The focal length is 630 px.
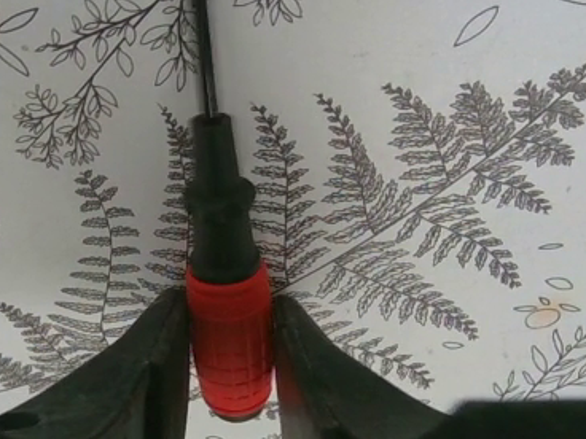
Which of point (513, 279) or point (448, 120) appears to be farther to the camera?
point (513, 279)

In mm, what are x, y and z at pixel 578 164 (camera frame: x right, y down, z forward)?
(59, -11, 136)

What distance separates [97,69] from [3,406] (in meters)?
0.105

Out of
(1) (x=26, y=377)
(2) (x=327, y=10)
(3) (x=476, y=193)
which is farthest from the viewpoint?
(1) (x=26, y=377)

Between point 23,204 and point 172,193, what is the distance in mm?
33

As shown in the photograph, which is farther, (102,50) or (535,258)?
(535,258)

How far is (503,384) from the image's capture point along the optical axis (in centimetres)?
17.2

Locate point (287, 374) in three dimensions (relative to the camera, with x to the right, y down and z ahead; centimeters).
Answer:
(-0.1, 2.8, 11.1)

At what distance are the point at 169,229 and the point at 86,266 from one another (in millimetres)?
23

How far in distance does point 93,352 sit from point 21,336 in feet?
0.061

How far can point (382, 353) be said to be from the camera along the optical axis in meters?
0.163

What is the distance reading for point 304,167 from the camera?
0.131m

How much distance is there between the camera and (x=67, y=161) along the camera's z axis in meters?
0.126

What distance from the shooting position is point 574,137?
0.132 m

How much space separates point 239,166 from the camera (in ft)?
0.426

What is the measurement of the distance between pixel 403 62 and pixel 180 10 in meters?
0.043

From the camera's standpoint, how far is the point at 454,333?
6.33 inches

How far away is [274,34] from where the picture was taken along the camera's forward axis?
11.5 centimetres

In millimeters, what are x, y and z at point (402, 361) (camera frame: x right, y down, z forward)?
(28, 37, 165)

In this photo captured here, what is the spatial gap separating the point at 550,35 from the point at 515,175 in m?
0.029

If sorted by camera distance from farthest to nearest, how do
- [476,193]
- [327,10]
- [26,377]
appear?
[26,377], [476,193], [327,10]

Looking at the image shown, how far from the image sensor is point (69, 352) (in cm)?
15.6

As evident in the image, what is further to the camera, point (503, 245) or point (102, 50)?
point (503, 245)
